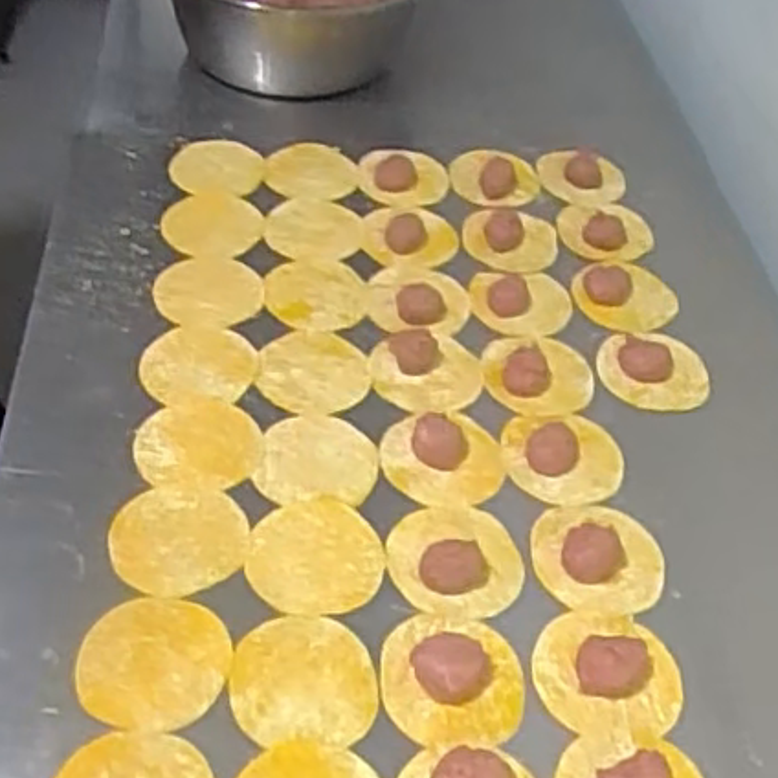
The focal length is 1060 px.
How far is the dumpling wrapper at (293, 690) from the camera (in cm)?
59.8
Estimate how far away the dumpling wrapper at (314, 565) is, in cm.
65.8
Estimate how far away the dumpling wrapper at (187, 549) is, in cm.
66.6
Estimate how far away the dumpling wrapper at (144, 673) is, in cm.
60.3
